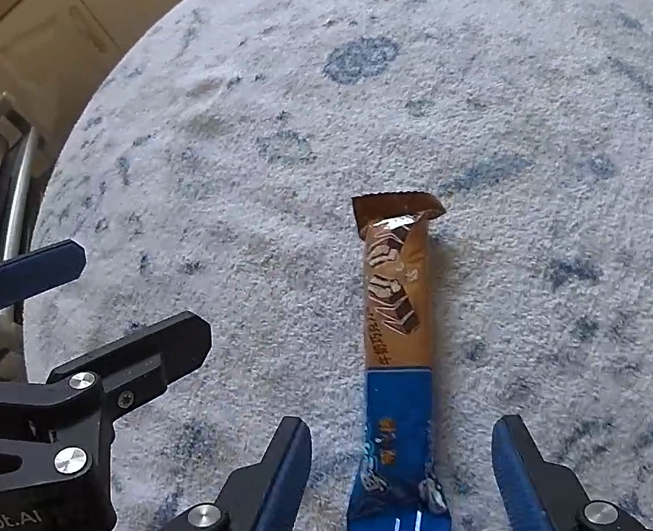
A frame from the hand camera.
**Question:** Quick one: pixel x=222, y=88 or pixel x=525, y=487, which is farther out from the camera?
(a) pixel x=525, y=487 (b) pixel x=222, y=88
**Answer:** b

**Question:** When you look at this picture and think about how far things are from the camera, which would you say is nearer, pixel x=636, y=20 or pixel x=104, y=177?
(a) pixel x=636, y=20 (b) pixel x=104, y=177
**Answer:** a

**Question:** Identify whichever of pixel x=552, y=33 and pixel x=175, y=433 lies farther from the camera.
(a) pixel x=175, y=433 (b) pixel x=552, y=33
**Answer:** b

**Question:** Check whether the distance from the camera to pixel x=120, y=495 exceeds 6.4 centimeters.
(a) No (b) Yes
**Answer:** b

**Question:** How far apart are pixel x=120, y=495 and pixel x=525, y=487 in real space, point to point?
(a) 14.4 centimeters (b) 26.8 centimeters (c) 49.8 centimeters (d) 92.7 centimeters
**Answer:** a

